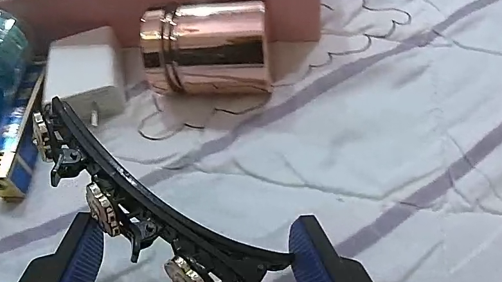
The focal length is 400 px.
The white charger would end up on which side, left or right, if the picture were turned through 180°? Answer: right
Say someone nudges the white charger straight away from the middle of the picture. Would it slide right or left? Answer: left
